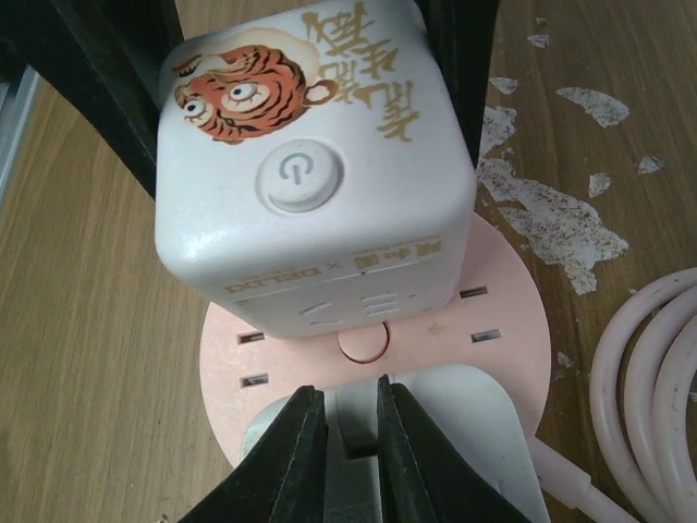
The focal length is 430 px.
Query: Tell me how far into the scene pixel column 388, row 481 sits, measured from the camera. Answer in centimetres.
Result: 7.8 centimetres
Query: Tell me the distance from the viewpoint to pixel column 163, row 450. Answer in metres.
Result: 0.149 metres
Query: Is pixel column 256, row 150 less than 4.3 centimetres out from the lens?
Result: Nope
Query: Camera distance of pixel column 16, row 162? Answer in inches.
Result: 8.4 inches
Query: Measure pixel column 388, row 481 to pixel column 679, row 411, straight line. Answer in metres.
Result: 0.089 metres
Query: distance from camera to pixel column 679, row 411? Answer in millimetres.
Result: 113 millimetres
